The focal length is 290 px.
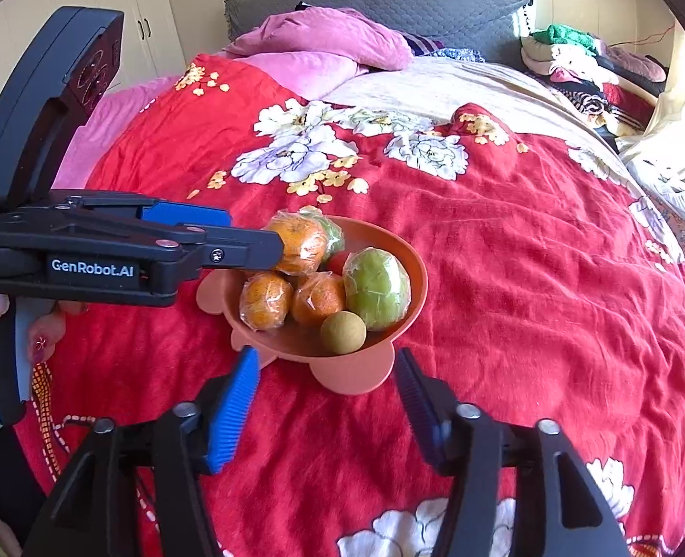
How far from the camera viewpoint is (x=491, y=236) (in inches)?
8.66

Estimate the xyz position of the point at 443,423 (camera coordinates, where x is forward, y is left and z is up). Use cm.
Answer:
(7.0, -2.8, -3.9)

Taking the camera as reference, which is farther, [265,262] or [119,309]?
[119,309]

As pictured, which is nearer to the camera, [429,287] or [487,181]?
[429,287]

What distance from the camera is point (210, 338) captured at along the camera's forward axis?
0.193 meters

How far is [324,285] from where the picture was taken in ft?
0.592

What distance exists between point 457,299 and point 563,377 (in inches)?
3.78

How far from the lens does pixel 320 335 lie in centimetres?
17.1

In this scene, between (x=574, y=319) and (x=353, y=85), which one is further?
(x=353, y=85)

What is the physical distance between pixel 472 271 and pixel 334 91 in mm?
645

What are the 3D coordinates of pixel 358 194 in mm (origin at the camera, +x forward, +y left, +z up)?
(276, -16, 82)

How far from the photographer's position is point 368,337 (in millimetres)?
173

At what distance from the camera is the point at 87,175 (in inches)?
11.75

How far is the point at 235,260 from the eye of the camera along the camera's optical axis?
11.8 cm

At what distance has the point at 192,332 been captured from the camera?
197 mm

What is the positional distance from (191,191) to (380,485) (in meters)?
0.363

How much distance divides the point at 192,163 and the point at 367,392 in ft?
1.370
